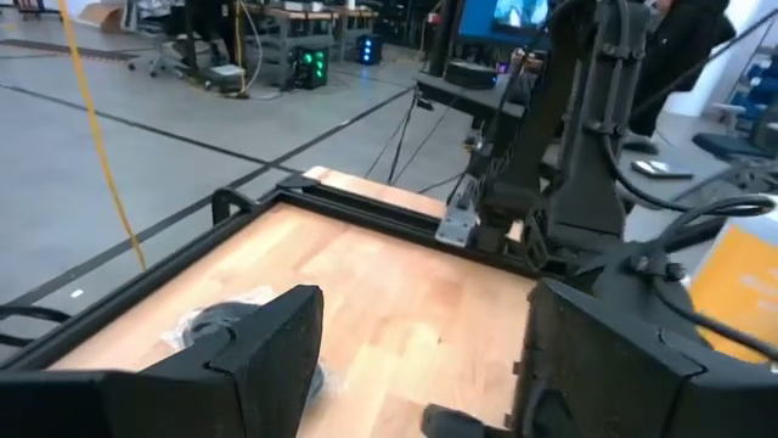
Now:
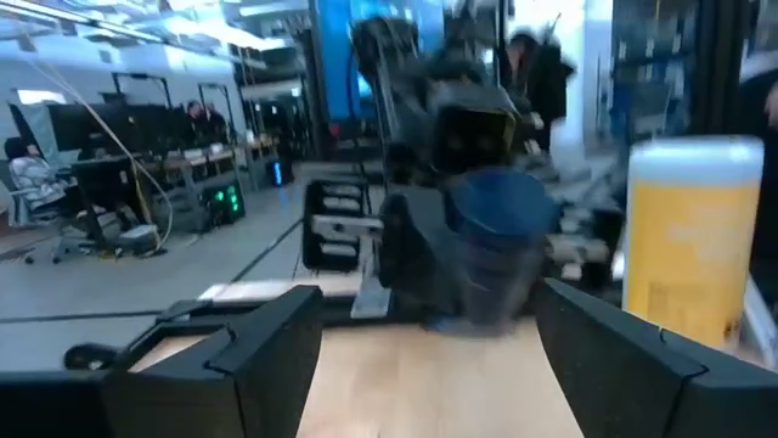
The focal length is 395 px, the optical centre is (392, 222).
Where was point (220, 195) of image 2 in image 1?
[309, 57]
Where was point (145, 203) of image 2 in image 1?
[239, 44]
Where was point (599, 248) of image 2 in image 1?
moved
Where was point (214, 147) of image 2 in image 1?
[315, 5]
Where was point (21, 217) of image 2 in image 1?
[131, 23]
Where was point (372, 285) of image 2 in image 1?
[456, 215]
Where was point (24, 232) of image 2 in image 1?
[130, 36]
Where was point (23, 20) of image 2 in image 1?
out of view
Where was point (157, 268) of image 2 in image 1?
[238, 111]
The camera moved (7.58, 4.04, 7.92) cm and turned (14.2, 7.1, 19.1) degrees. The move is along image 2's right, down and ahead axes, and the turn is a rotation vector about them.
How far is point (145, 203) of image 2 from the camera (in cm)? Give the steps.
Same point in image 1: (239, 44)
Lens distortion: small
Without the rotation = (239, 44) rotated by (-14.2, -7.1, -19.1) degrees = (157, 209)
Disparity in x = 157 - 145 = 12 px
Pixels from centre = 157 - 392 = -235 px
Depth = (focal length * move right - pixels from centre * move ahead) / disparity = (395 * 7.58 - (-235) * 7.92) / 12 = (2994.1 - (-1861.2)) / 12 = 4855.3 / 12 = 404.6 cm
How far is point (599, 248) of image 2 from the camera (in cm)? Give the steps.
Same point in image 1: it moved, so can't triangulate
Depth by eye: about 22.9 cm
